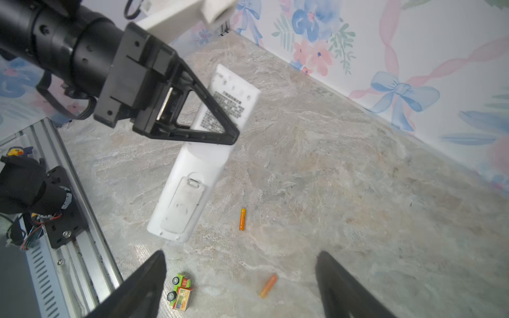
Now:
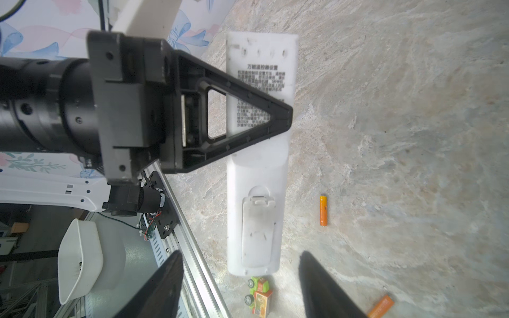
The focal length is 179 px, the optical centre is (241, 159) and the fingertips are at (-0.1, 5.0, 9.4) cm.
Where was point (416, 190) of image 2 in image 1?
[293, 209]
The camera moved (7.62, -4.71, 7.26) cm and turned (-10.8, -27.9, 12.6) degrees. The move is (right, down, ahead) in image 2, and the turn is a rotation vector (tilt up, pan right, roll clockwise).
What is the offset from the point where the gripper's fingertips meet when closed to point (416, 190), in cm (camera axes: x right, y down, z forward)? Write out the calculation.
Match in image 1: (293, 209)
Lens distortion: small, but non-square pixels can throw off triangulation
Estimated depth ≈ 23.1 cm
Right of the camera ≈ 22.9 cm
Down from the camera ≈ 3.8 cm
Offset = (right, down, depth) − fingertips = (22.9, 3.8, 23.1) − (-0.1, 5.0, 9.4) = (23.0, -1.2, 13.7) cm
Would the fingertips close on that exact spot? no
